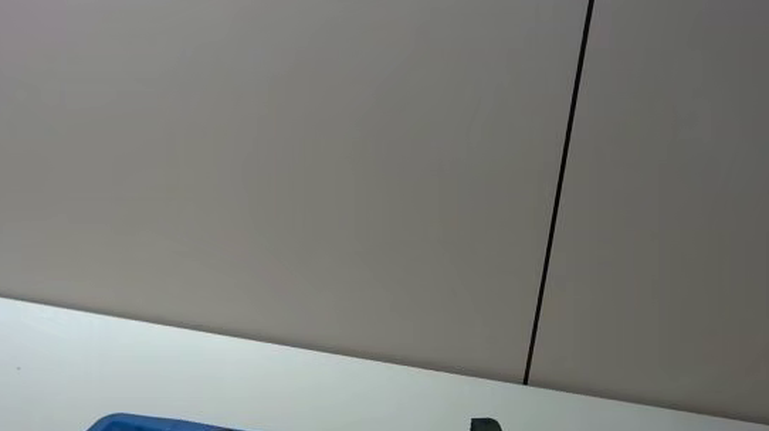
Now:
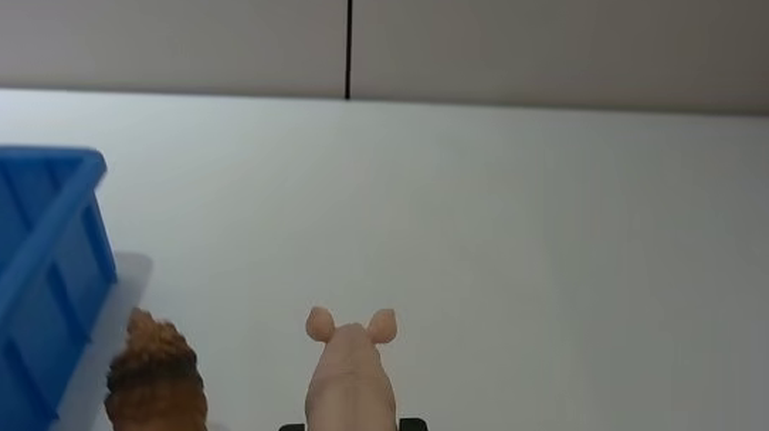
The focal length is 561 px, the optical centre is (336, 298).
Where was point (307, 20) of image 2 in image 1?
[498, 318]
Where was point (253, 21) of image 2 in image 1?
[451, 314]
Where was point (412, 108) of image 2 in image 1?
[589, 401]
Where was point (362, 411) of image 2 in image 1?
out of view
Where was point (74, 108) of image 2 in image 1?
[293, 365]
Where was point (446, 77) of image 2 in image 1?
[623, 376]
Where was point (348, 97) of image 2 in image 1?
[526, 381]
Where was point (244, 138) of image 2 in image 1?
[437, 416]
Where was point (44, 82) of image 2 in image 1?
[270, 337]
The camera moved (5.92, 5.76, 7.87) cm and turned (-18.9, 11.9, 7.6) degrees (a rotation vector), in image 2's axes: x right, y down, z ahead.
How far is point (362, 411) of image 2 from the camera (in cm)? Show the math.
Match in image 1: out of view, so can't triangulate
Depth by eye ≈ 16.2 cm
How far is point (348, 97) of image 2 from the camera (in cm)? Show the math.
Match in image 1: (526, 381)
Lens distortion: small
Corrected for the turn = (526, 381) rotated by (18.9, -11.9, -7.6) degrees = (401, 177)
Parallax in y = 177 - 97 = 80 px
Pixels from centre = 177 - 298 = -121 px
Depth = (focal length * move down - pixels from centre * move ahead) / parallax = (561 * 5.76 - (-121) * 7.87) / 80 = (3231.36 - (-952.27)) / 80 = 4183.63 / 80 = 52.3 cm
